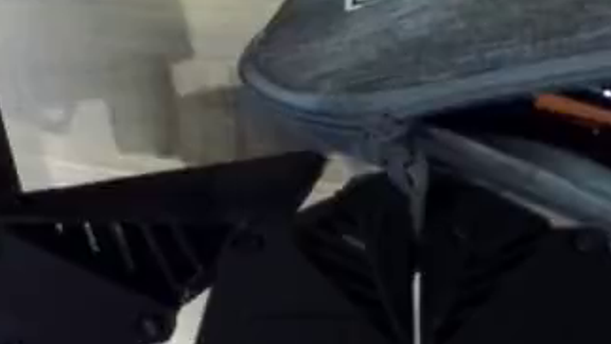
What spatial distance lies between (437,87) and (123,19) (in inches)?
6.66

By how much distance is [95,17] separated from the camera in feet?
1.013

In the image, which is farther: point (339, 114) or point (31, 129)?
point (31, 129)

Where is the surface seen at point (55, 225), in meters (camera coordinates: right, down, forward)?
(-0.063, 0.014, 0.191)

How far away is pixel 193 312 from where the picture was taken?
34.3 centimetres

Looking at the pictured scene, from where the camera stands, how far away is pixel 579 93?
0.215 meters

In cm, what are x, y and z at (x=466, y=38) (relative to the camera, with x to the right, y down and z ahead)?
(4.6, -3.8, 19.1)

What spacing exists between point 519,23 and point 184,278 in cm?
11.8

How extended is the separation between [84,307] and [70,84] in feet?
0.509

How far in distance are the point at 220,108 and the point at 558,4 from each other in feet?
0.523

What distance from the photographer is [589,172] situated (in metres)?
0.194

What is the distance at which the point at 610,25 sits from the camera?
0.531 ft

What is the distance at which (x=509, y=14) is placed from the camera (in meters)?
0.193

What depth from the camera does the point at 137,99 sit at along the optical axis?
1.034 ft

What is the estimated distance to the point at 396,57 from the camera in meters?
0.195

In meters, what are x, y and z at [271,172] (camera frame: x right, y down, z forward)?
(-0.010, 0.000, 0.213)

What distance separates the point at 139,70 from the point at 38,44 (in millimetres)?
47

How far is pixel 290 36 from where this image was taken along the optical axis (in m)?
0.227

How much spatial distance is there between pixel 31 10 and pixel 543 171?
23.4 centimetres
